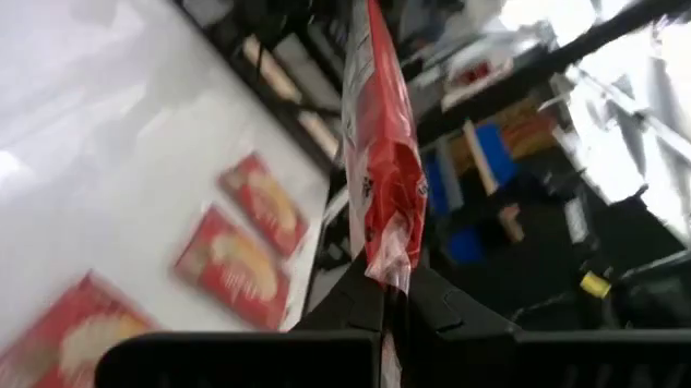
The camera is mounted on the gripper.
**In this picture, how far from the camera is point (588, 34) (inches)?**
22.6 in or so.

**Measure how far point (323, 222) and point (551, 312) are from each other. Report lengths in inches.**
I get 69.8 in.

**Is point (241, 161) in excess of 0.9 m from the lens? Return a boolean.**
False

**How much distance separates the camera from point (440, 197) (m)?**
I'd estimate 3.174 m.

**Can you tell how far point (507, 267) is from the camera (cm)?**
Estimated at 232.1 cm.

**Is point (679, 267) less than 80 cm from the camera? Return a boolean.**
False

